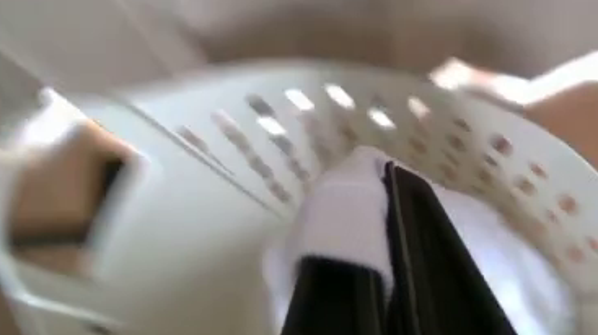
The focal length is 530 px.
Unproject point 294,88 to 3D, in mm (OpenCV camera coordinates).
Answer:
(-2, -65, 447)

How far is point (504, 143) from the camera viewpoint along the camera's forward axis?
1.342 ft

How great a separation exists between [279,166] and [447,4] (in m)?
0.240

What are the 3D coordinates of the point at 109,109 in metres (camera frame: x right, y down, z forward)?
(-0.132, -0.041, 0.391)

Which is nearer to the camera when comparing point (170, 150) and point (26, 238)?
point (170, 150)

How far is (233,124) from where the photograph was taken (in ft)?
1.541

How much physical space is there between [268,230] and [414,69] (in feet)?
0.901

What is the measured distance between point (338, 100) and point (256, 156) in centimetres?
10.7

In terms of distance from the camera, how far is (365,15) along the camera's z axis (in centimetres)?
57.2

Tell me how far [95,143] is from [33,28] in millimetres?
259

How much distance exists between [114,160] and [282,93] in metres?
0.418

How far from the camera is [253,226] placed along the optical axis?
602 millimetres

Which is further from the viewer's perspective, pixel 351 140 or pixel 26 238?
pixel 26 238

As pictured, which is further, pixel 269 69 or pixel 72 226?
pixel 72 226

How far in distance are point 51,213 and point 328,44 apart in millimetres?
462

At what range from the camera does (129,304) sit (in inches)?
17.79

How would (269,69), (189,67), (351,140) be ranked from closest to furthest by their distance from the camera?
(269,69) → (351,140) → (189,67)

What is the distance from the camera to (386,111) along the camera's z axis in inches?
17.96

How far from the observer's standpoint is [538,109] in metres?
0.708

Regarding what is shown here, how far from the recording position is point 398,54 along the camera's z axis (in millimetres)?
648

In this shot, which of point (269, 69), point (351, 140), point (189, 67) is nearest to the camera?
point (269, 69)

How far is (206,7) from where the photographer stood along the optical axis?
52.5 centimetres

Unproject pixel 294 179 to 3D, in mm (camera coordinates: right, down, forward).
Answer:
(-3, 14, 579)
